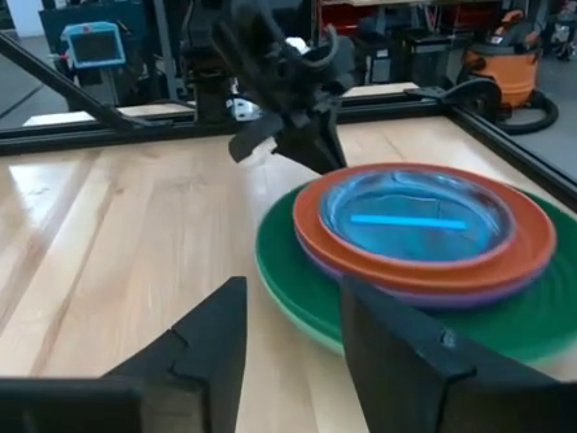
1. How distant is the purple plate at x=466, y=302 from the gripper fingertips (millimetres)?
202 mm
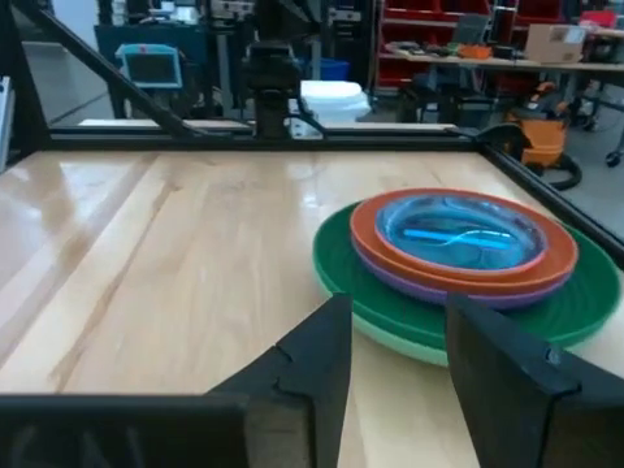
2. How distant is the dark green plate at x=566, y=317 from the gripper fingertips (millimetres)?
248 mm
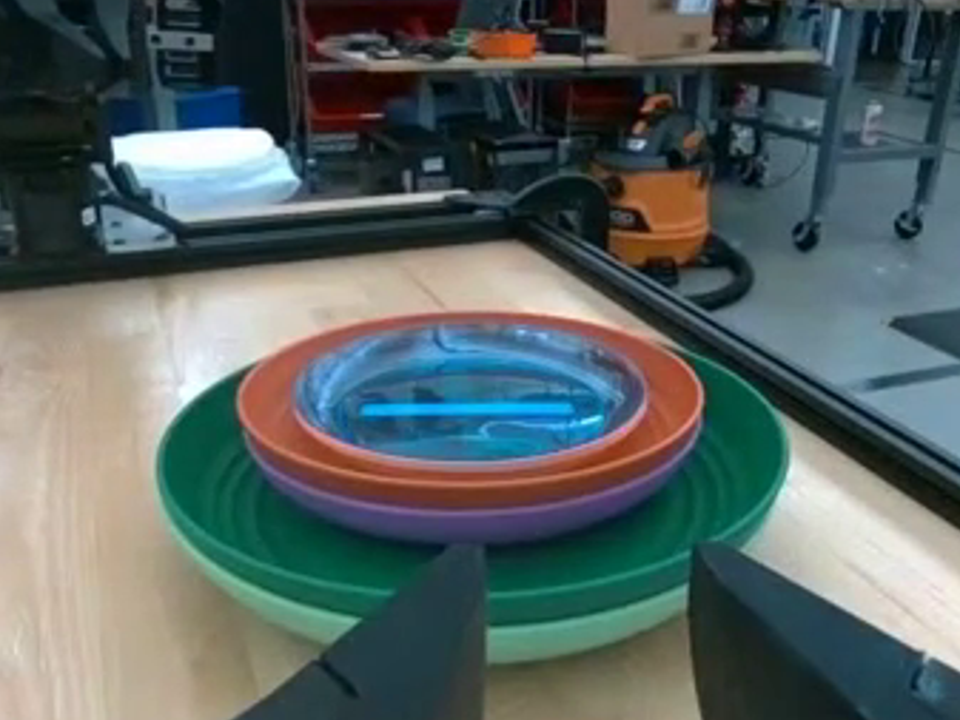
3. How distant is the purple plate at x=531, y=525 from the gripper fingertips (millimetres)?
227 mm
